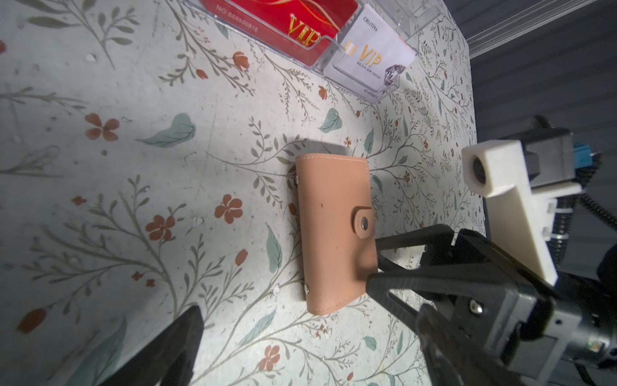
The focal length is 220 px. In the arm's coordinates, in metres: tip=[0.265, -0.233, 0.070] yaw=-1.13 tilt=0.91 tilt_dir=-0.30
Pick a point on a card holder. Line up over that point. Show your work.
Card holder: pixel (330, 216)
Spot straight below the gripper: (246, 290)
Offset right in the picture: about 0.050 m
Offset up in the picture: about 0.044 m
Picture right, in the arm's axes = (cos(yaw), sin(yaw)) = (cos(-1.13), sin(-1.13)) = (0.427, -0.904)
Picture up, in the arm's axes = (-sin(yaw), cos(yaw)) = (0.904, 0.427)
Move = offset right * picture right + offset up * picture up = 0.050 * (0.427, -0.904) + 0.044 * (0.904, 0.427) = (0.061, -0.026) m
Goal = tip + move = (0.265, -0.233) + (0.061, -0.026) = (0.326, -0.259) m
Distance to move = sqrt(0.061^2 + (-0.026)^2) = 0.066 m
Lined up already (within 0.02 m)? 0.066 >= 0.02, so no
